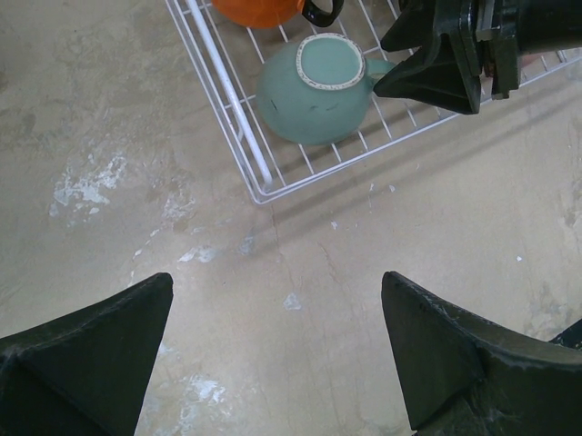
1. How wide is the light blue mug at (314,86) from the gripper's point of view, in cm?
About 8.4cm.
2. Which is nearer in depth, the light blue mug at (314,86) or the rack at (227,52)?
The light blue mug.
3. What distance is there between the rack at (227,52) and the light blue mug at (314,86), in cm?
About 13.8cm.
